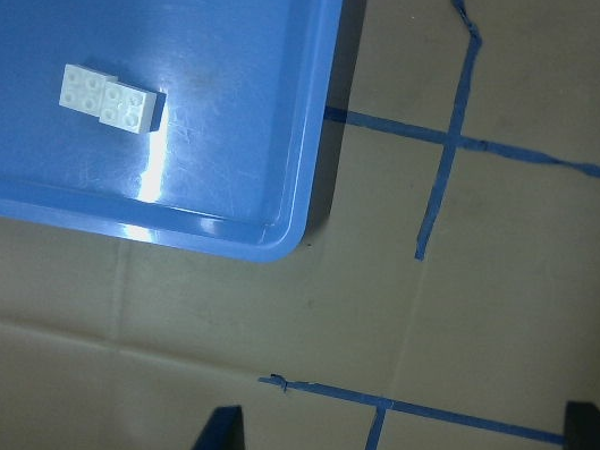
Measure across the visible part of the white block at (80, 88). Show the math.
Real span: about 3.2 cm
Edges: (62, 84), (103, 95)
Span in the image = sqrt((103 - 62)^2 + (95 - 84)^2) = 42 px
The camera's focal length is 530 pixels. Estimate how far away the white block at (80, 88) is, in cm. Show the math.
Depth = focal length * real span / span in the image = 530 * 3.2 / 42 = 40.4 cm
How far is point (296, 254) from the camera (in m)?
0.44
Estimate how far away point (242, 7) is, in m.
0.40
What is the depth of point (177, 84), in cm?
41.4
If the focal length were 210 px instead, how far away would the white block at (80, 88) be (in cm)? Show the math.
Depth = focal length * real span / span in the image = 210 * 3.2 / 42 = 16.0 cm
